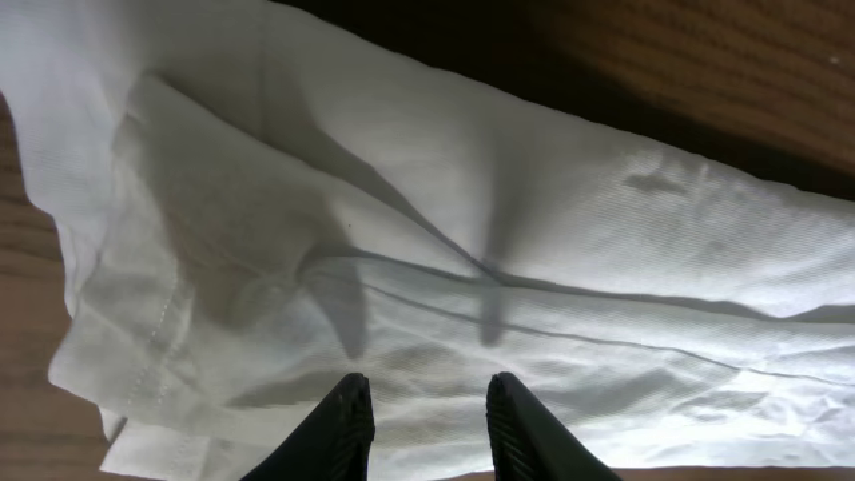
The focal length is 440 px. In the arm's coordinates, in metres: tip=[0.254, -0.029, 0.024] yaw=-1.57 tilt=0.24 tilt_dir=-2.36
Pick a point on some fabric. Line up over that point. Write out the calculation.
Fabric: at (334, 214)
Going straight down, the gripper lands at: (419, 355)
Gap right in the image ≈ -0.016 m
Gap up in the image ≈ 0.037 m
Image right, in the arm's axes = (cos(yaw), sin(yaw)) = (cos(-1.57), sin(-1.57)) = (0.001, -1.000)
Image up, in the arm's axes = (-sin(yaw), cos(yaw)) = (1.000, 0.001)
Move = gap right × image right + gap up × image up = -0.016 × (0.001, -1.000) + 0.037 × (1.000, 0.001) = (0.037, 0.016) m
New position = tip + move = (0.254, -0.029) + (0.037, 0.016) = (0.291, -0.013) m
Distance to move = √(0.037² + 0.016²) = 0.040 m
Already lined up (within 0.02 m)? 0.040 ≥ 0.02, so no
